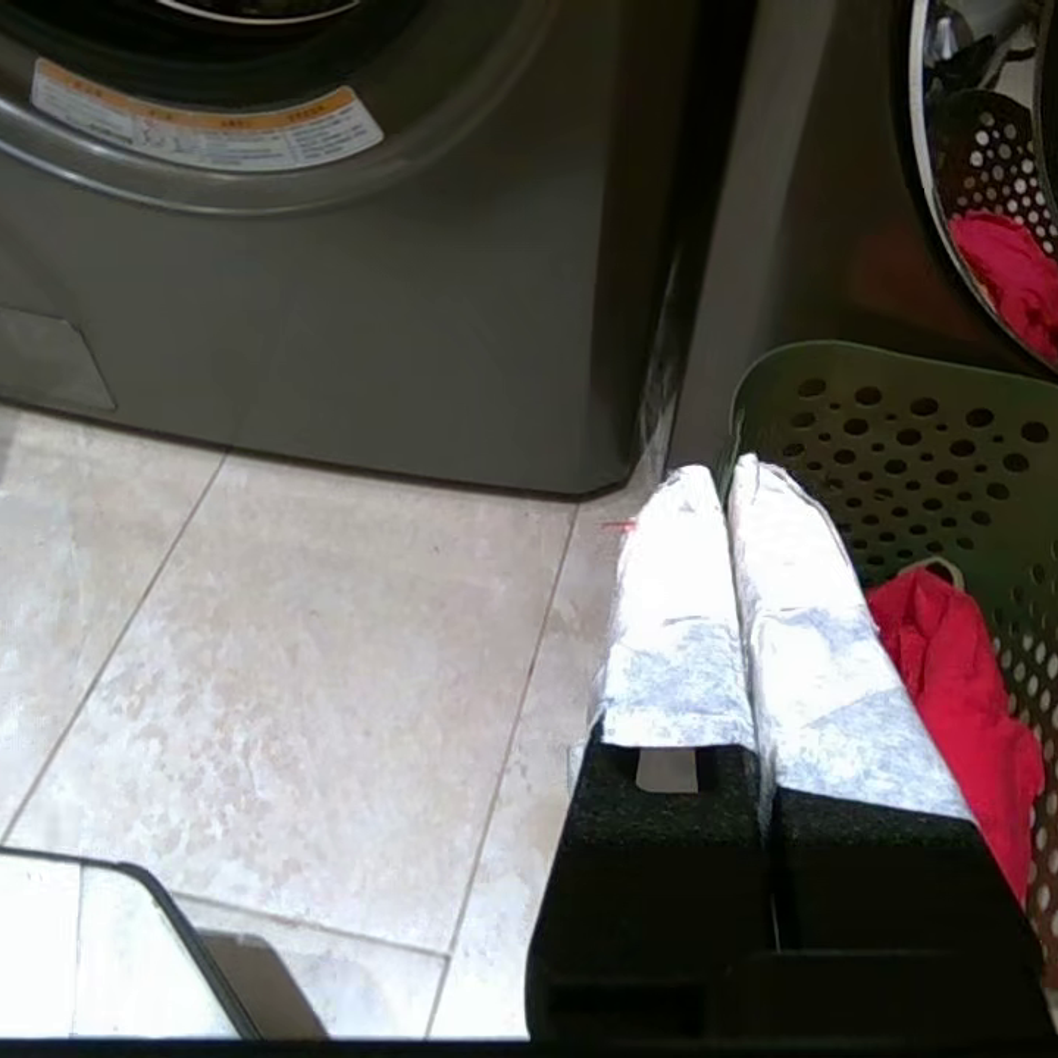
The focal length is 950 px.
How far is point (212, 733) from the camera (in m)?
0.74
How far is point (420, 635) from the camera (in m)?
0.81
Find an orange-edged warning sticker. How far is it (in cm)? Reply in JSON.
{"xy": [240, 141], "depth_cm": 64.3}
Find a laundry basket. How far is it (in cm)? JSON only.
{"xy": [972, 468], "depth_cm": 68.3}
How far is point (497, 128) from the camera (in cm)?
58.7
